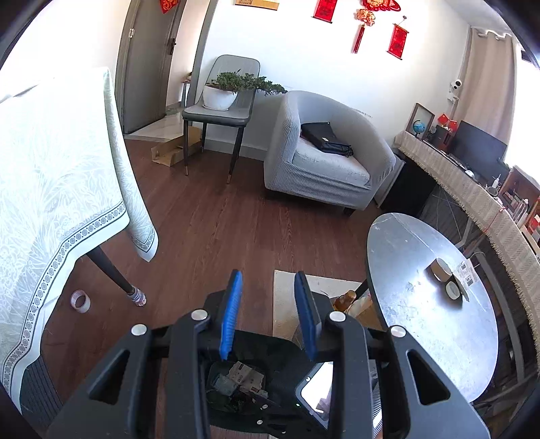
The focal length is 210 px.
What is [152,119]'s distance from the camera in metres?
1.980

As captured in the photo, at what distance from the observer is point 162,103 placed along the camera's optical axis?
2.031 meters

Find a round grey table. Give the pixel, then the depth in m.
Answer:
[431,304], 0.250 m

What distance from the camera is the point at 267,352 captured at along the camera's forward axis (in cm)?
46.9

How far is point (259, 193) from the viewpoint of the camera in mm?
1322

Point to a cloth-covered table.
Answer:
(50,202)

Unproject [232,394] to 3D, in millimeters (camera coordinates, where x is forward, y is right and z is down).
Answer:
(461, -109, 518)

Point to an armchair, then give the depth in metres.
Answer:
(323, 162), 1.053 metres

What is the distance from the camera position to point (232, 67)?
3.766ft

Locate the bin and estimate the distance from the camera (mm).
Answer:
(270, 344), 427 mm

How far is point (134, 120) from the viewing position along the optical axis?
5.500ft

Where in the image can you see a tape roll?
(80, 300)

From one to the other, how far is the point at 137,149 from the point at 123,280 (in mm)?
1410

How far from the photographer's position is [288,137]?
0.947 meters

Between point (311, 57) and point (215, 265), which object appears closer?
point (215, 265)

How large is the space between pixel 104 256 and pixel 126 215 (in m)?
0.208

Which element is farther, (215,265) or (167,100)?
(167,100)

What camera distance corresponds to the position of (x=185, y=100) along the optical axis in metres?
2.689

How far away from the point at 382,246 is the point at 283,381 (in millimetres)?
292

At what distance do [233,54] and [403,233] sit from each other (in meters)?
1.580

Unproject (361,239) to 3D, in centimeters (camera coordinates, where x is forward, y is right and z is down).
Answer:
(122.6, 59.7, 10.2)

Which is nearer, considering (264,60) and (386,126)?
(264,60)
